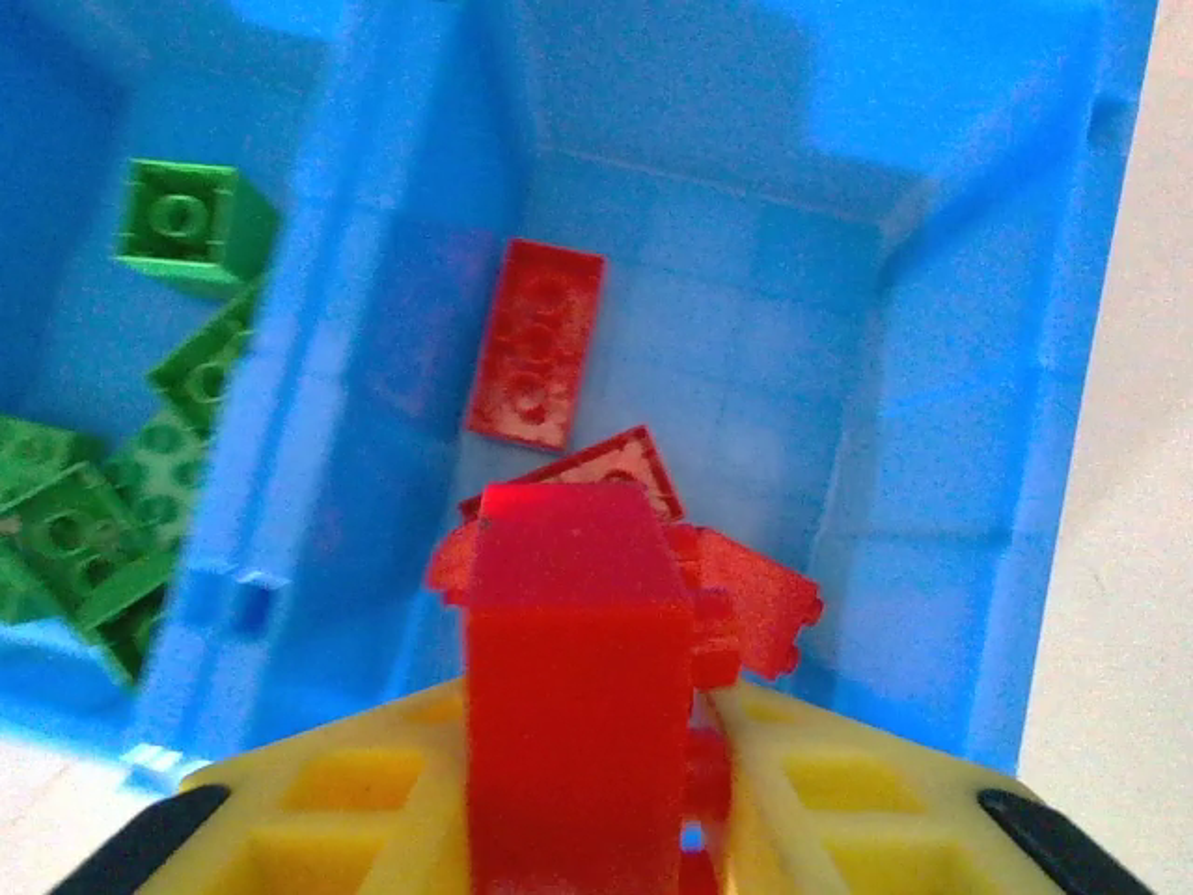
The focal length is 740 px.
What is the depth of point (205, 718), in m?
0.137
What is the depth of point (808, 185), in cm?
24.1
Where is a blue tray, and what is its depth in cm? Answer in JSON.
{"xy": [847, 204], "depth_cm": 24.6}
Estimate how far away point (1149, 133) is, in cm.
26.4
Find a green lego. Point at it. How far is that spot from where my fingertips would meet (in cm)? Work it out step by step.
Where the fingertips would meet: pixel (603, 709), depth ≈ 9.4 cm
Green lego: pixel (196, 232), depth ≈ 22.0 cm
Forward = object depth - fingertip depth = 22.0 - 9.4 = 12.6 cm
Right of the fingertips ≈ -12.1 cm
Down from the fingertips ≈ -9.9 cm
Total distance = sqrt(forward^2 + right^2 + down^2) = sqrt(12.6^2 + (-12.1)^2 + (-9.9)^2) = 20.1 cm
